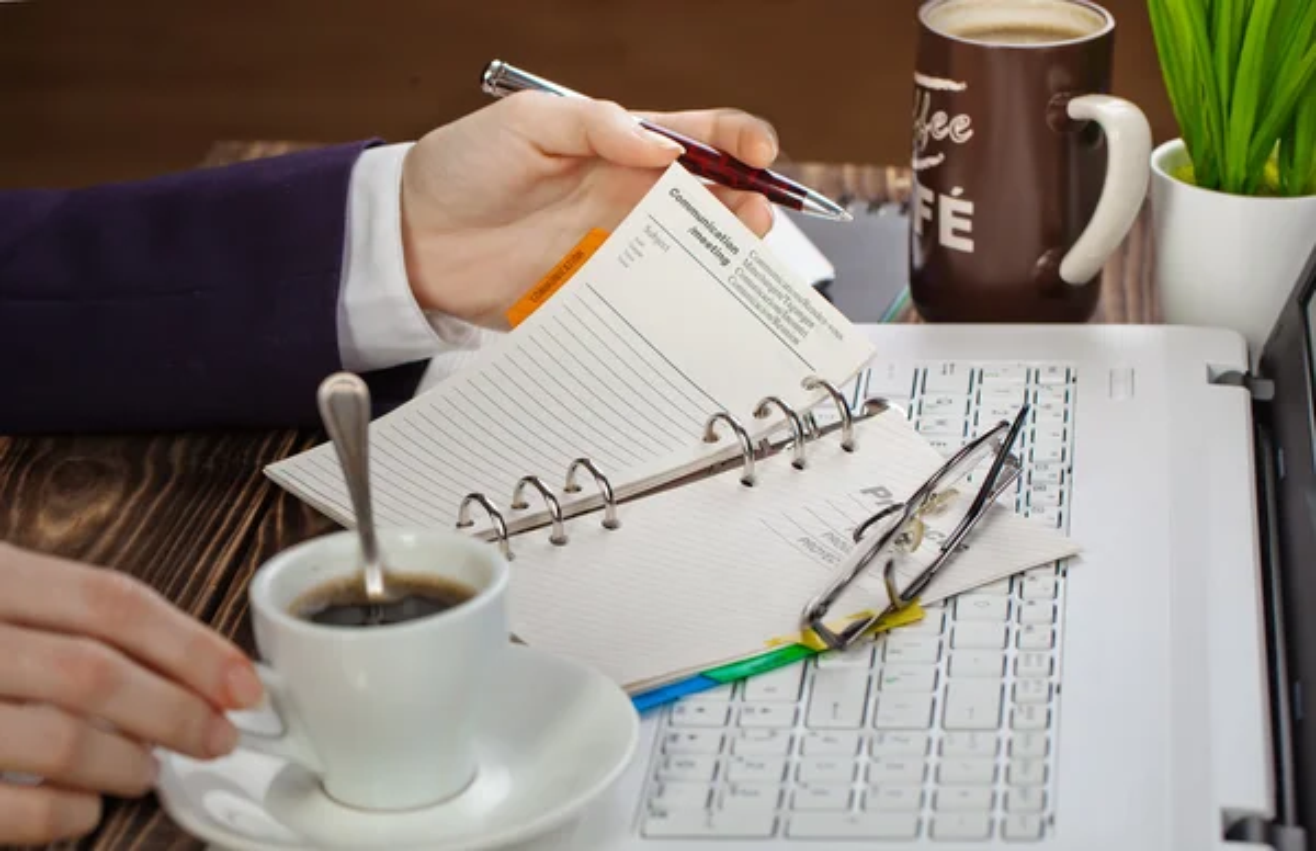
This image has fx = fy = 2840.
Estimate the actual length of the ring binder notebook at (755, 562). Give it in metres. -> 0.158
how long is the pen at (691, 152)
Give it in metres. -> 0.141
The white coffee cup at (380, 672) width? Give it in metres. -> 0.073
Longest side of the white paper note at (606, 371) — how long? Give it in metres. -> 0.181
